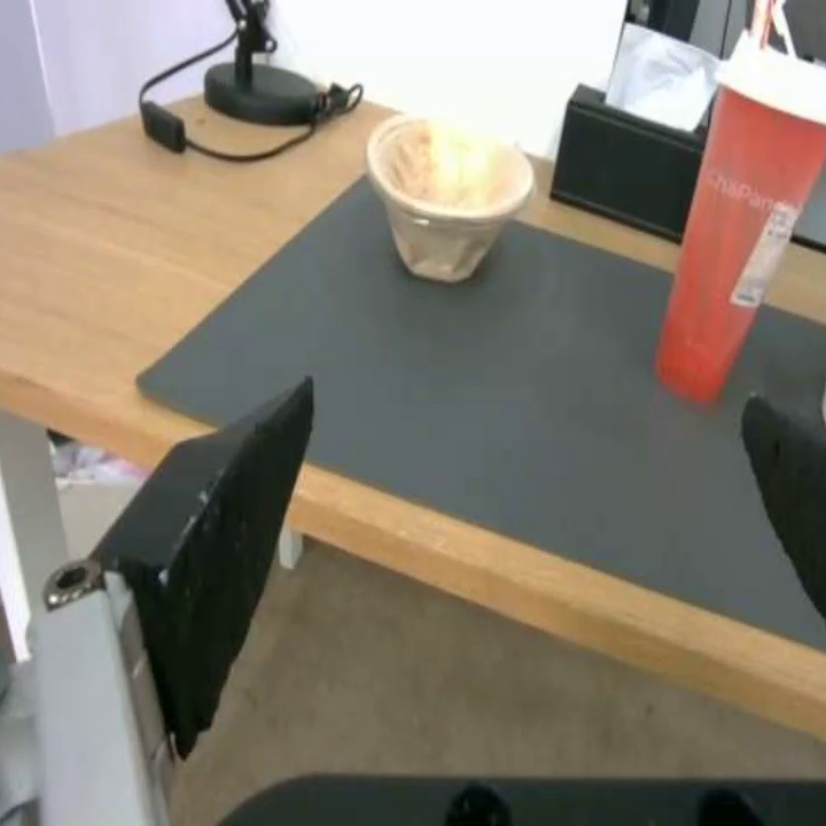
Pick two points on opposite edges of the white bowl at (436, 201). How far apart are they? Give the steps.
True size ~ 10.3 cm
Edge pixels: (371, 181), (504, 223)
Size in pixels = sqrt((504 - 371)**2 + (223 - 181)**2) = 139 px
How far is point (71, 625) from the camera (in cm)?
7.0
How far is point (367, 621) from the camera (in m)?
1.232
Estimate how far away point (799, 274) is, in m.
0.714
